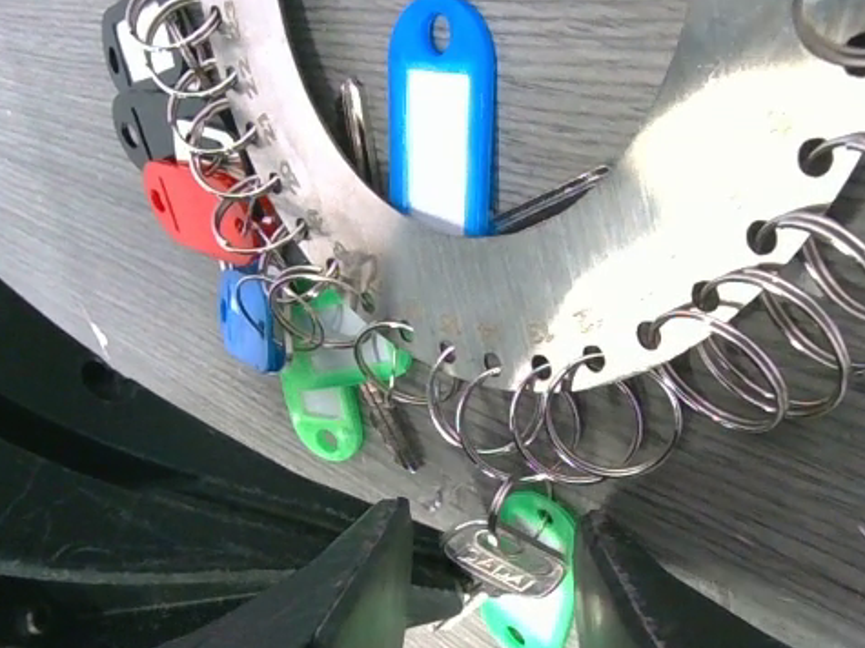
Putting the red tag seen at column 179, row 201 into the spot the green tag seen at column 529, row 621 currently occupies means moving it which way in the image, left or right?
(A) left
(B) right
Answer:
B
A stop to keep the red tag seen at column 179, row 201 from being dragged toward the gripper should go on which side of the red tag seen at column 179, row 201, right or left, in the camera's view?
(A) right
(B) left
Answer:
A
